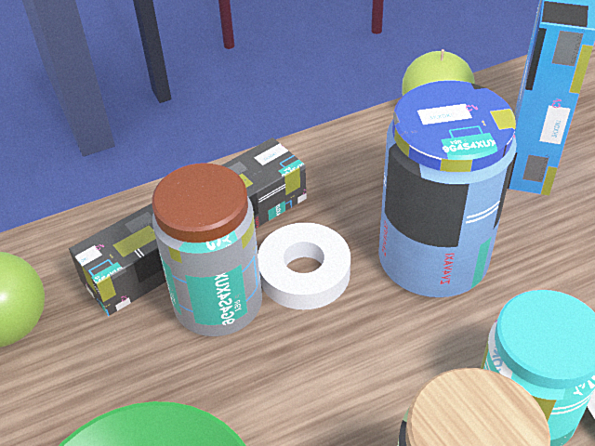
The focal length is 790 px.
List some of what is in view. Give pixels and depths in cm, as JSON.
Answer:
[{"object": "jar", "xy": [444, 186], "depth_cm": 51.0}]

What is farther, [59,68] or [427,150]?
[59,68]

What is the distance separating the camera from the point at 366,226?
0.655m

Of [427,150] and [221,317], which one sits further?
[221,317]

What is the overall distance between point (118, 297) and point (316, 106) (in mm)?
1301

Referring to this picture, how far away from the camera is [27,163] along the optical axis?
1.744 metres

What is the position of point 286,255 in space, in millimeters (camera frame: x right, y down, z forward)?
(-8, 25, 622)

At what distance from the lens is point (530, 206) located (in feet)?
2.179

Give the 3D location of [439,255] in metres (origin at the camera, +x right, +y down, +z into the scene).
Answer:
(0.100, 0.023, 0.561)

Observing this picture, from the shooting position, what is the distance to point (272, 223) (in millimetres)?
661

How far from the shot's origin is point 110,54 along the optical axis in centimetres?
200.6

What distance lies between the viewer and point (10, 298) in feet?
1.801

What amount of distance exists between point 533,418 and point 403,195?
0.627ft

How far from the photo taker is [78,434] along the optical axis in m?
0.510

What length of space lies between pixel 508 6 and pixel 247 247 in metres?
1.770

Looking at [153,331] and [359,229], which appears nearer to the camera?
[153,331]

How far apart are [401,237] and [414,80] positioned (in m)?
0.197

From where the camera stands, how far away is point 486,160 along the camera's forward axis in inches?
19.74
